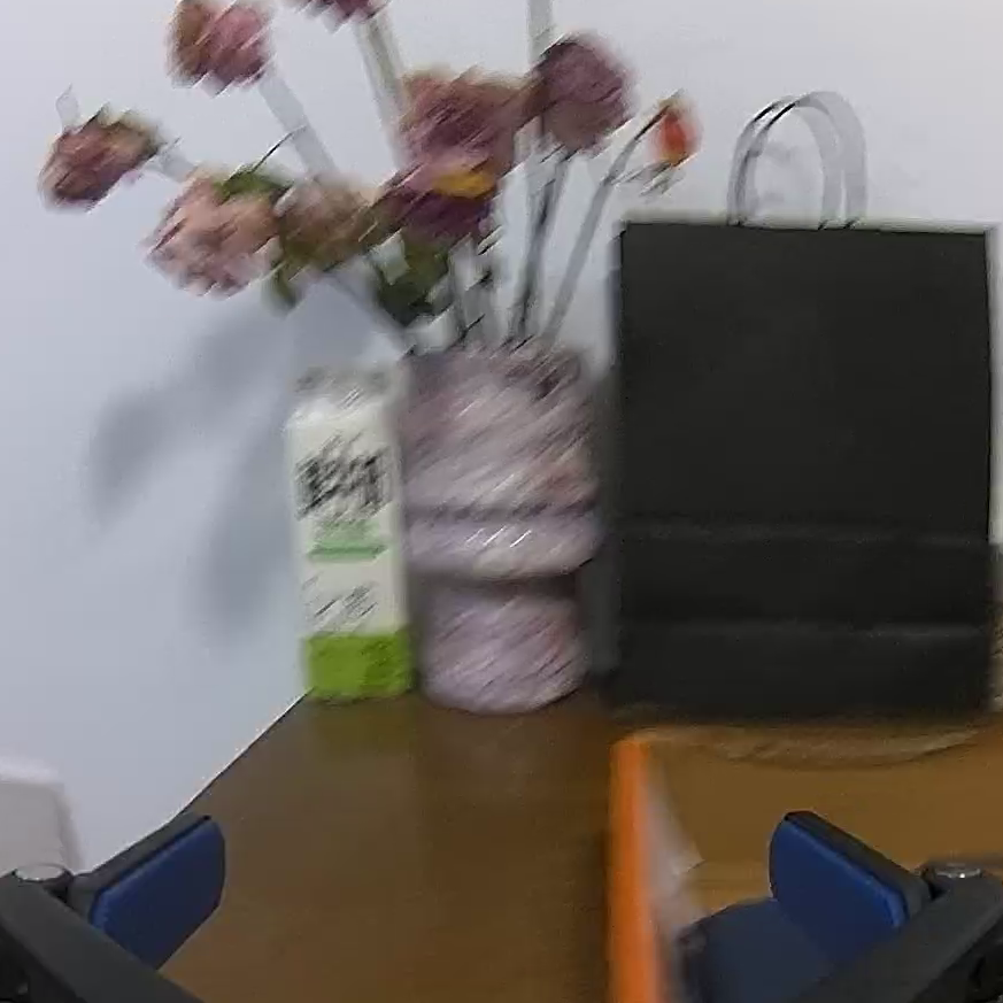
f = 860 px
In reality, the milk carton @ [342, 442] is 0.075 metres wide.
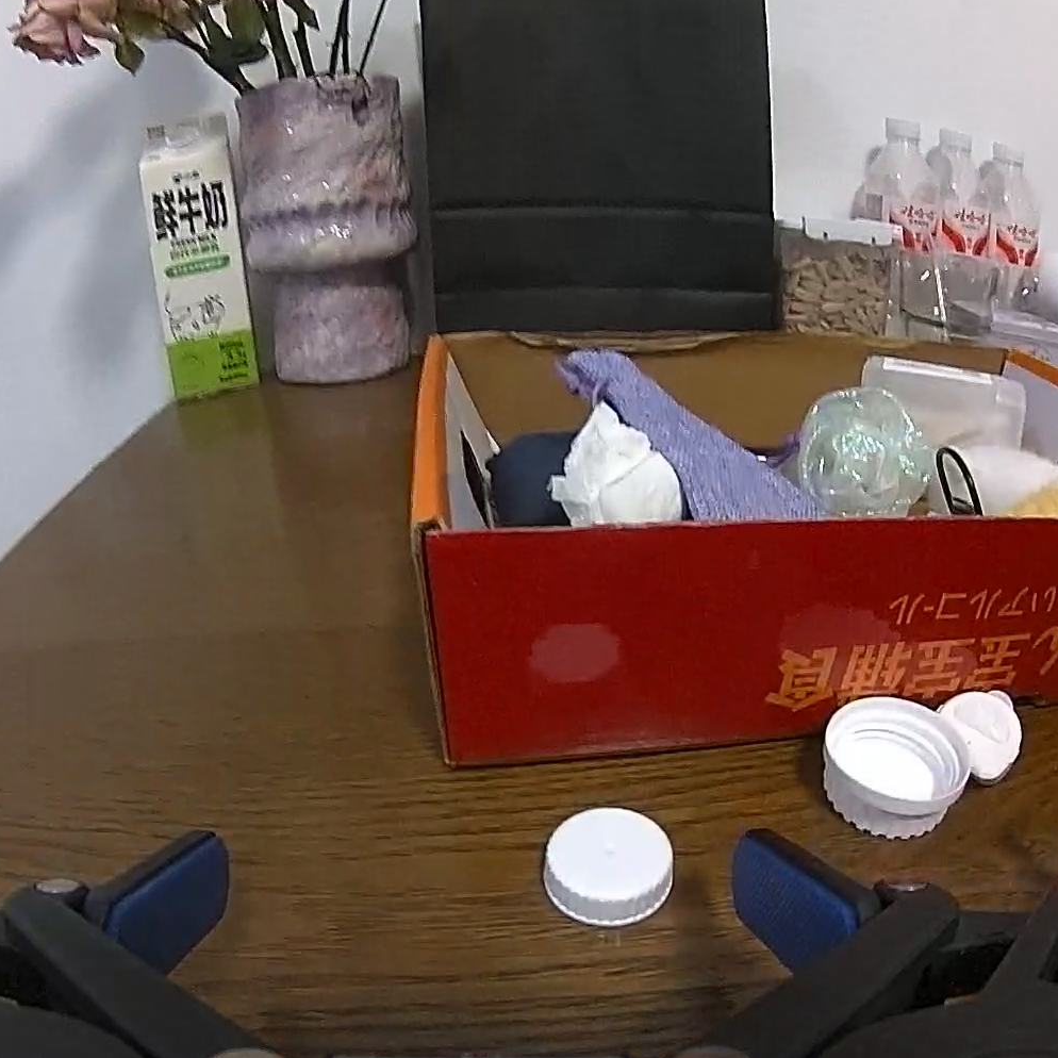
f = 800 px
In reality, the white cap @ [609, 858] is 0.029 metres wide.
